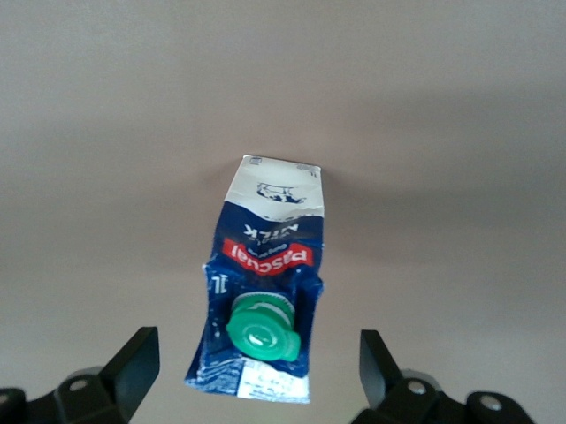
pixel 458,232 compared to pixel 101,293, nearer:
pixel 458,232
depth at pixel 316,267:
0.178m
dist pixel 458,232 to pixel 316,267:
0.238m
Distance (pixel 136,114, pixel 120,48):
0.055m
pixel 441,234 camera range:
0.352m
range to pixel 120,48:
0.287m
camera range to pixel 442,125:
0.304m
